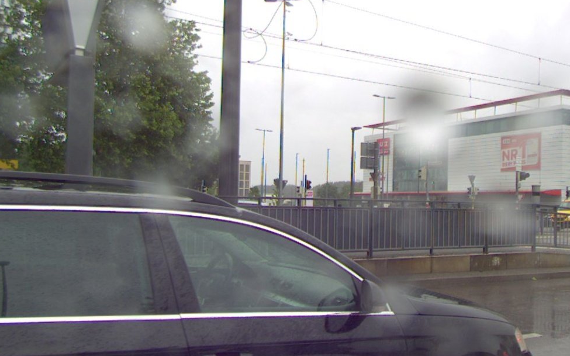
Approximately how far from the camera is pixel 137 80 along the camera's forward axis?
36.1 meters

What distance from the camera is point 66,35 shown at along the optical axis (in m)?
7.67

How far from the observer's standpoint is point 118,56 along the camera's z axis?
3653 centimetres

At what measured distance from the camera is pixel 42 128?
3498 cm

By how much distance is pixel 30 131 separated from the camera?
34.3 metres

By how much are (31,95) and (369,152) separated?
23.1 m

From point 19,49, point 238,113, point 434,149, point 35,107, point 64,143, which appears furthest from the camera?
point 19,49

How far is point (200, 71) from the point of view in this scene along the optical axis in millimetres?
40053

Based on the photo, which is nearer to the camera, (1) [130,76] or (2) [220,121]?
(2) [220,121]

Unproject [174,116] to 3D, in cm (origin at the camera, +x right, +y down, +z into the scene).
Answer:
(-695, -374, 3629)

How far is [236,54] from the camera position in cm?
902

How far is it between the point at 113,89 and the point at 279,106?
455 inches

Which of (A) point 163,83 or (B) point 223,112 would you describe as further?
(A) point 163,83

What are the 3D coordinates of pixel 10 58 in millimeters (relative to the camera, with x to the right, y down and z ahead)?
(-16556, -6905, 35278)

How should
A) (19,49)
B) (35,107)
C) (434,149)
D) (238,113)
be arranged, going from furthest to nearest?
(19,49) > (35,107) > (434,149) > (238,113)

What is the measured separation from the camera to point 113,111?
116 ft

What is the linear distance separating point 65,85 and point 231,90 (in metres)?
2.47

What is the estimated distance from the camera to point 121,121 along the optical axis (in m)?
35.3

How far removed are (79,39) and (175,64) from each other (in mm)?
34129

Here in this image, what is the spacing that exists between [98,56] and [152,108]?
7455mm

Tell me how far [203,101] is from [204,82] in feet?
3.95

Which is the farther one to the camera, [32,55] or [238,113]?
[32,55]

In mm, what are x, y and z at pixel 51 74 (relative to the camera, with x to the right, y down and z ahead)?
(-3515, -1491, 8764)
